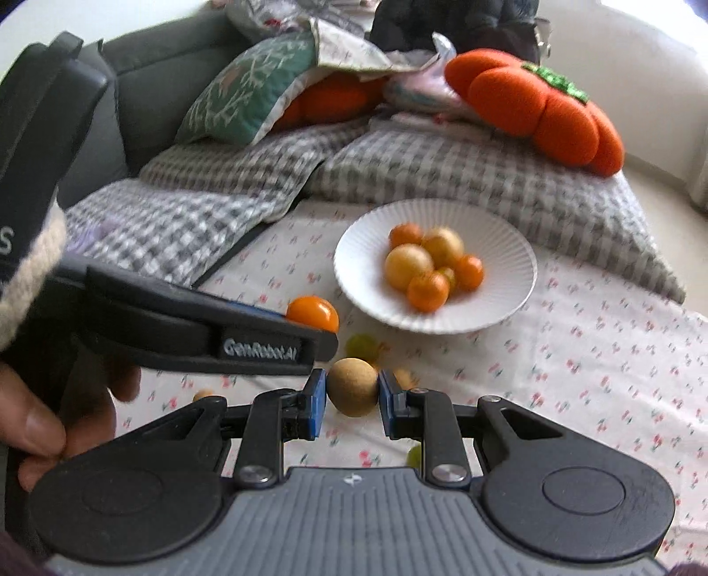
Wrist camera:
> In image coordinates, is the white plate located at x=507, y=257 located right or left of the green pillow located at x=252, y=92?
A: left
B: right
B
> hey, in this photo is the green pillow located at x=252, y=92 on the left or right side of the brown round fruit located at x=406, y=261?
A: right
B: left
B
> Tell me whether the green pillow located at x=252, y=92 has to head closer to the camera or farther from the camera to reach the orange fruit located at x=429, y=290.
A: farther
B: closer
B
